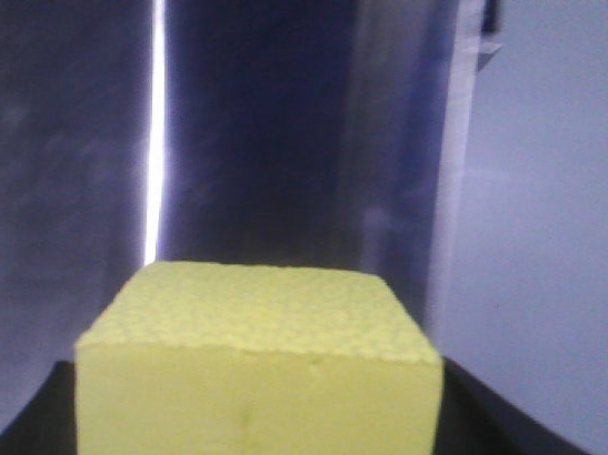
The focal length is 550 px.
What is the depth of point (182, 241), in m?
0.22
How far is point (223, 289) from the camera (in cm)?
10.5
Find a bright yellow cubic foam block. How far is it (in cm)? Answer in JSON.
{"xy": [256, 398], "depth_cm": 8.1}
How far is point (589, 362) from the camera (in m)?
0.91
